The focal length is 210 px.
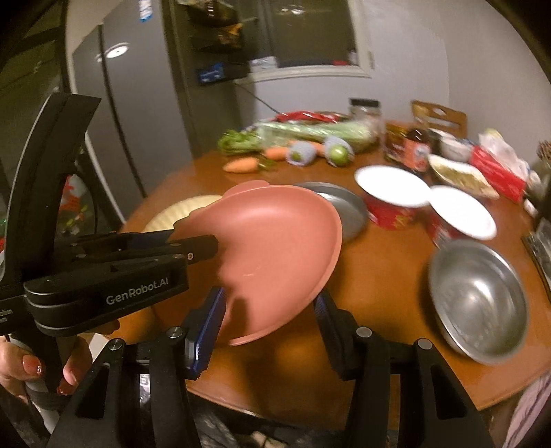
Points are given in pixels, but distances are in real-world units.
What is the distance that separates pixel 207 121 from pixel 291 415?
1.213 m

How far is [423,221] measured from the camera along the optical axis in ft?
0.850

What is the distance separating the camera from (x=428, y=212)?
0.273 meters

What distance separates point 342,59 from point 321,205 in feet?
4.730

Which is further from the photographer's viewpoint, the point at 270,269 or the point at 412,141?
the point at 412,141

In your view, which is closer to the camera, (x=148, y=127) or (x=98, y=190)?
(x=148, y=127)

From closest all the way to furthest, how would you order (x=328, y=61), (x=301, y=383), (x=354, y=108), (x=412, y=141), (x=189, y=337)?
(x=189, y=337) < (x=301, y=383) < (x=412, y=141) < (x=354, y=108) < (x=328, y=61)

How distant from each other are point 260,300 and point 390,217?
7.78 inches

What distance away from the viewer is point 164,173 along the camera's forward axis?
102.1 centimetres

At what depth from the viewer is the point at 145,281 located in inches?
3.09

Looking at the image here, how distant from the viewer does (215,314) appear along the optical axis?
0.303 feet

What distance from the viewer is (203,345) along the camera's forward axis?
0.072m

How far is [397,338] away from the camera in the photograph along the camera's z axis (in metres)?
0.148

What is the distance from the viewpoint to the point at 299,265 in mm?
153

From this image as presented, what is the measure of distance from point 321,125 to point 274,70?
1.053 meters

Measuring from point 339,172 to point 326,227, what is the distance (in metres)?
0.295

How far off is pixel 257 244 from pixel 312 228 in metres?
0.049

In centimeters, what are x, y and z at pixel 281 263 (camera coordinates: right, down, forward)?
(0.7, 2.1, 16.2)

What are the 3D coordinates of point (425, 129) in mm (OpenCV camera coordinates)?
(307, -212, 303)

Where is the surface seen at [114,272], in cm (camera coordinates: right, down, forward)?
(-6.5, 1.5, 6.8)

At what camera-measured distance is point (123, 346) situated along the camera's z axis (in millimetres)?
61

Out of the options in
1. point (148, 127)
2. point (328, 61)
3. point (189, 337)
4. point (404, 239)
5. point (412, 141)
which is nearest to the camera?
point (189, 337)

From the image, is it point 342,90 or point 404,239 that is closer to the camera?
point 404,239
